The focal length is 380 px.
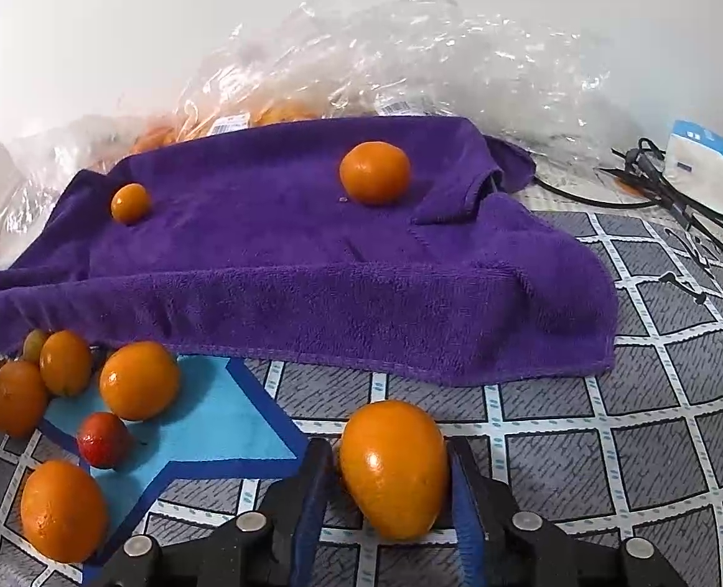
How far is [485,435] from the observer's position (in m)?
0.12

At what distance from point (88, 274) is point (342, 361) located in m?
0.20

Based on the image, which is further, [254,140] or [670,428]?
[254,140]

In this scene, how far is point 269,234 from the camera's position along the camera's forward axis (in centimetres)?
21.9

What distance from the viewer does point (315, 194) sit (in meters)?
0.25

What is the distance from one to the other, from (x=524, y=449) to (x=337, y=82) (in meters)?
0.37

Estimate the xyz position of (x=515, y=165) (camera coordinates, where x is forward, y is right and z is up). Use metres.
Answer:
(0.259, 0.112, 0.099)

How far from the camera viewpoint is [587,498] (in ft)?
0.31

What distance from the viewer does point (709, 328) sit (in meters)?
0.13

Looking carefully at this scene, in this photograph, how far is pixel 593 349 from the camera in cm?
13.2

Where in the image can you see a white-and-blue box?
[705, 168]

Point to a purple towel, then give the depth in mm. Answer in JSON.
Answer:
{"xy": [287, 277], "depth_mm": 137}

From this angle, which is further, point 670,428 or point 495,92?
point 495,92

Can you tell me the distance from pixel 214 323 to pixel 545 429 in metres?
0.13

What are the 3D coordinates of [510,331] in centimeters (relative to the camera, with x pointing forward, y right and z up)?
(12.9, 5.3, -1.3)

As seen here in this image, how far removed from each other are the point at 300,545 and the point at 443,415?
75mm

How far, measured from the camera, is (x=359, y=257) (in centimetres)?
18.9

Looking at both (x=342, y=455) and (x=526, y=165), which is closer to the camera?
(x=342, y=455)

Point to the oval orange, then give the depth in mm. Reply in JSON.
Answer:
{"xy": [394, 476], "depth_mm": 90}

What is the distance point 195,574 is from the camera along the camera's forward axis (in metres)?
0.06
